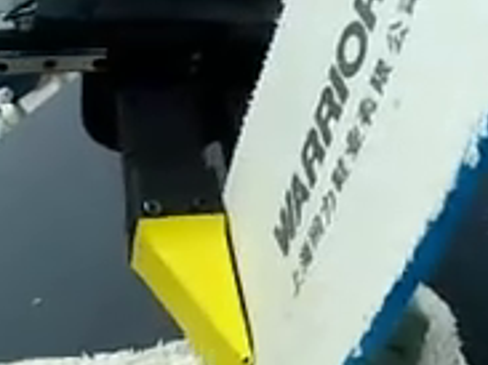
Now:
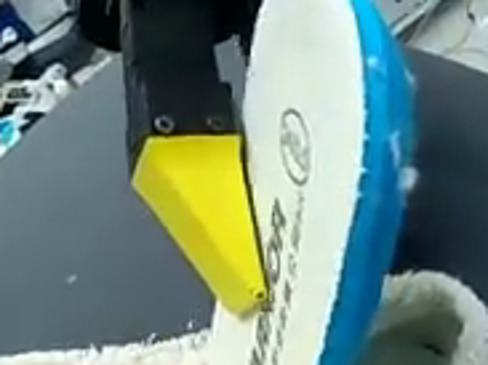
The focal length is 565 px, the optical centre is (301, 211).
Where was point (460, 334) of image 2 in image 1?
[426, 331]
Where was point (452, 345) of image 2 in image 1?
[419, 342]
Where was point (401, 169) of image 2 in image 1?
moved
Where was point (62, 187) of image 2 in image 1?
[24, 210]
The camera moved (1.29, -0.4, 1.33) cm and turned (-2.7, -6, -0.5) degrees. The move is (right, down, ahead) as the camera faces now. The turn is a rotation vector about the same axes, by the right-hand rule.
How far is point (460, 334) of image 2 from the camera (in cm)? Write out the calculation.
Same point in image 1: (426, 331)
Lens distortion: too large to triangulate
Estimated depth ≈ 14.3 cm
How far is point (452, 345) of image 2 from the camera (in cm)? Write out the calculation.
Same point in image 1: (419, 342)
Lens distortion: too large to triangulate
Estimated depth ≈ 14.7 cm
